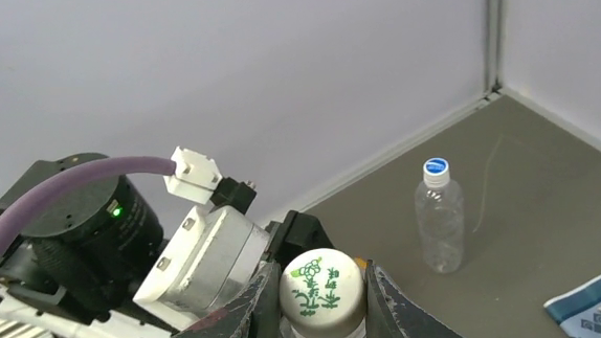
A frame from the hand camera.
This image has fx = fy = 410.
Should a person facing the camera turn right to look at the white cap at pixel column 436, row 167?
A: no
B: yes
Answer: A
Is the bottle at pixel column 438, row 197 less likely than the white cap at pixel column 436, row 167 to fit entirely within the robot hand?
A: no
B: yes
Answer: B
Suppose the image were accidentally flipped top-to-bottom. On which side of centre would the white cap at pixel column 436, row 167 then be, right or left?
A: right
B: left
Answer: A
